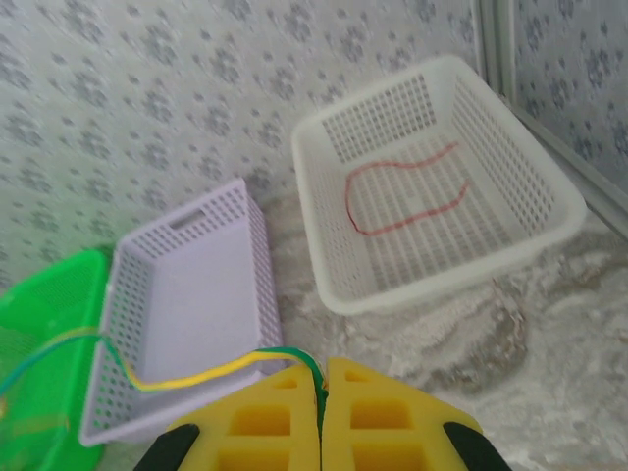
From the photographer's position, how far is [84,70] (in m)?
0.495

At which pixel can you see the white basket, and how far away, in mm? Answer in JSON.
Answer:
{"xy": [451, 276], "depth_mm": 351}

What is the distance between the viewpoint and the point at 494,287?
43.7 cm

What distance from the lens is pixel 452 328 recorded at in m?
0.429

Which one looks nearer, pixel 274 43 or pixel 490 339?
pixel 490 339

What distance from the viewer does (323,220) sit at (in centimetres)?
48.5

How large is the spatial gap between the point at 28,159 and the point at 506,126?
65.3 cm

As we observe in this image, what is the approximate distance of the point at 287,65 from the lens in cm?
55.2

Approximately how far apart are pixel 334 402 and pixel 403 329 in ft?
1.323

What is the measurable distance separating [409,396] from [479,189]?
49.2 centimetres

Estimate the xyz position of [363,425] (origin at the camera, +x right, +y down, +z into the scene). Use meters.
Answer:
(0.009, 0.036, 0.072)

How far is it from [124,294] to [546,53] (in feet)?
2.323

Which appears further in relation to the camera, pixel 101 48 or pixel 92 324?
pixel 92 324

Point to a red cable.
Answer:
[400, 224]

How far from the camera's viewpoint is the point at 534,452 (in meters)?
0.339

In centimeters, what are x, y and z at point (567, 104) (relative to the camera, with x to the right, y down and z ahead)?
(34.0, -17.7, 51.0)

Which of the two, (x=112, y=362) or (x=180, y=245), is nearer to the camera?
(x=112, y=362)

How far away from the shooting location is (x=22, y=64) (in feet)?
1.557

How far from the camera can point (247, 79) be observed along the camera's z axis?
554 mm
